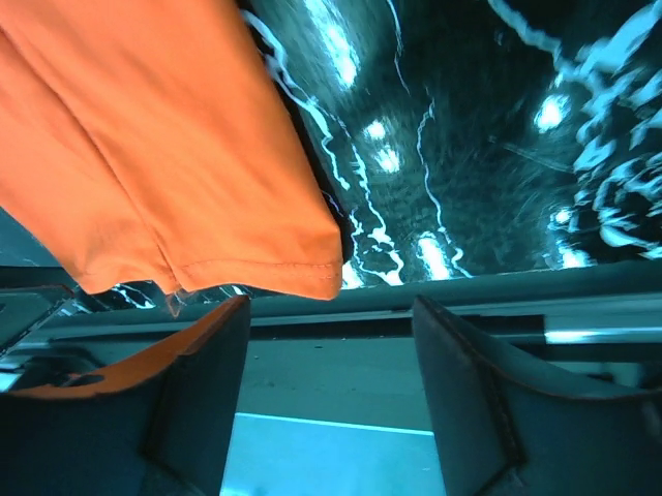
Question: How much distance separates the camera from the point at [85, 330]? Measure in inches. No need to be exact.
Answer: 16

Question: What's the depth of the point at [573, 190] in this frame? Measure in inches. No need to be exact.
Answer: 6

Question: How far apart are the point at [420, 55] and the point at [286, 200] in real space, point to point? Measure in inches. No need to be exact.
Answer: 3

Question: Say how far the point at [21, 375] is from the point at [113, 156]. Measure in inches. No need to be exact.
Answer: 17

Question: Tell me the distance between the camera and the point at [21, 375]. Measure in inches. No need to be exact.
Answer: 18

